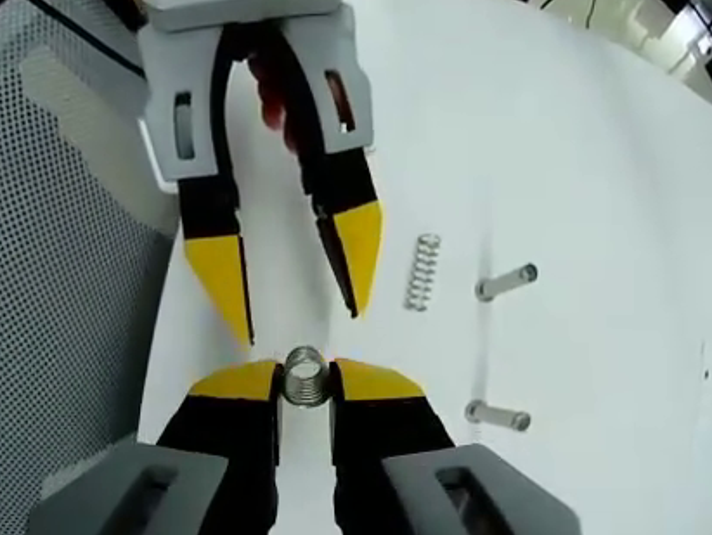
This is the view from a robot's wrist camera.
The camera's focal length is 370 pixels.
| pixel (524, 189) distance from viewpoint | 28.4 cm |
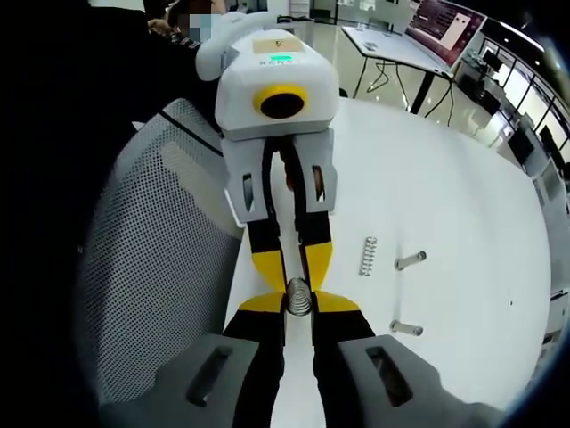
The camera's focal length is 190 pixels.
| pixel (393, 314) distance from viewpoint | 19.4 cm |
